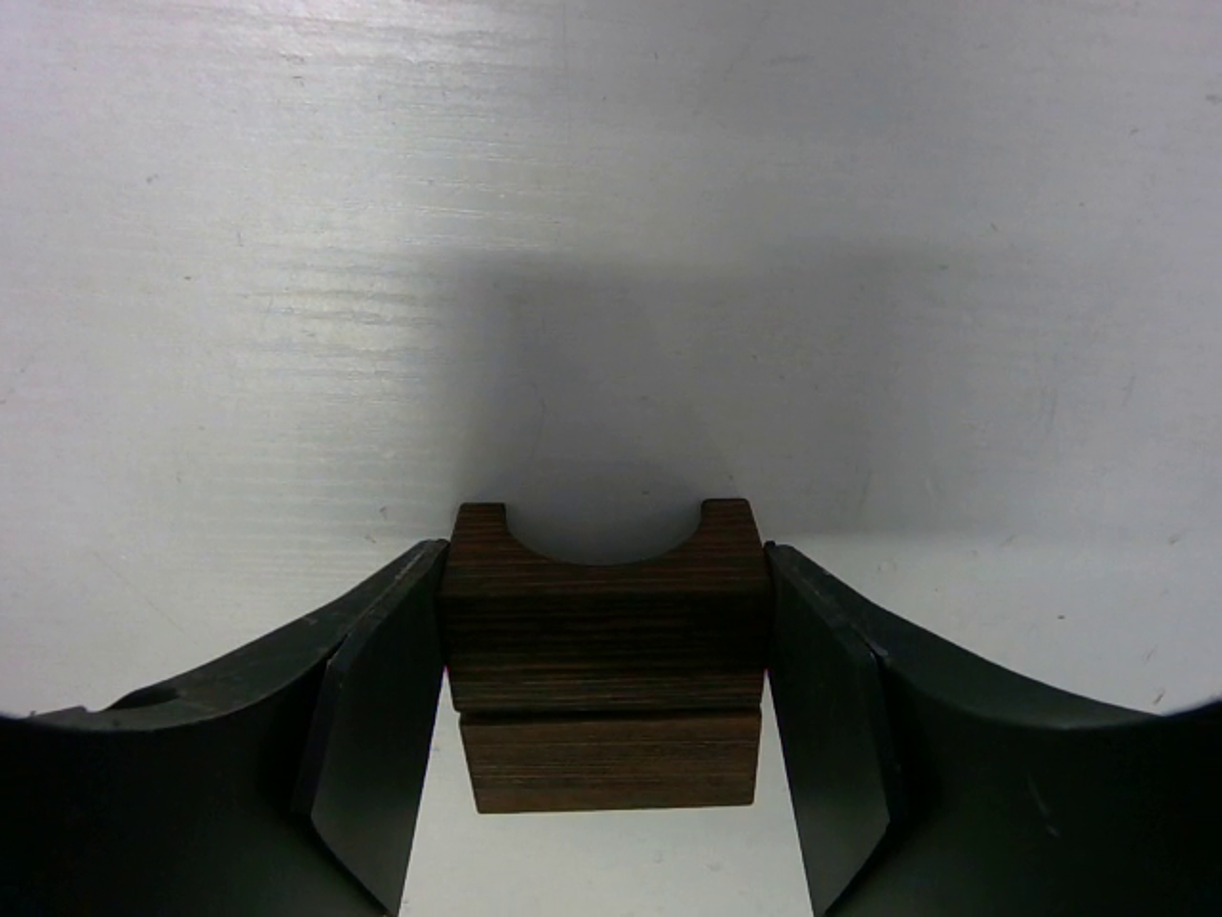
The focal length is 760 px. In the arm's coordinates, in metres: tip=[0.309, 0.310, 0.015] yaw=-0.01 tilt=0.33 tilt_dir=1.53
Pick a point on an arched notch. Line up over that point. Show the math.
Arched notch: at (608, 602)
Spot straight below the gripper: (604, 560)
Gap right in the picture: about 0.000 m
Gap up in the picture: about 0.004 m
Picture right, in the arm's axes = (cos(yaw), sin(yaw)) = (cos(-0.01), sin(-0.01)) = (1.000, -0.010)
Picture up, in the arm's axes = (-sin(yaw), cos(yaw)) = (0.010, 1.000)
Move = gap right * picture right + gap up * picture up = 0.000 * (1.000, -0.010) + 0.004 * (0.010, 1.000) = (0.000, 0.004) m
Goal = tip + move = (0.309, 0.310) + (0.000, 0.004) = (0.309, 0.314) m
Distance to move = sqrt(0.000^2 + 0.004^2) = 0.004 m
Already lined up (within 0.02 m)? 0.004 < 0.02, so yes
